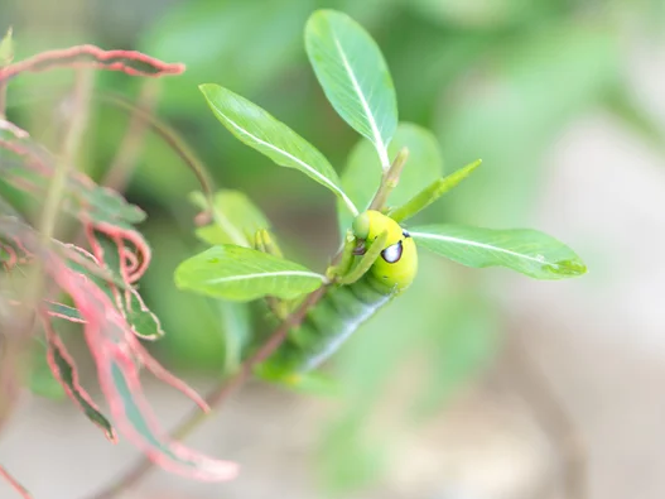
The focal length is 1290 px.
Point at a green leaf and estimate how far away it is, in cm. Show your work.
Location: (501, 249)
Opposite edges: (410, 233), (584, 265)
Span in the image = sqrt((584 - 410)^2 + (265 - 233)^2) = 177 px
Actual span: about 3.4 cm
Distance from the camera = focal length * actual span / span in the image = 1290 * 3.4 / 177 = 24.8 cm
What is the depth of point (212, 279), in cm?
23.1
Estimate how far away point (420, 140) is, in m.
0.298
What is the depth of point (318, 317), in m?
0.265
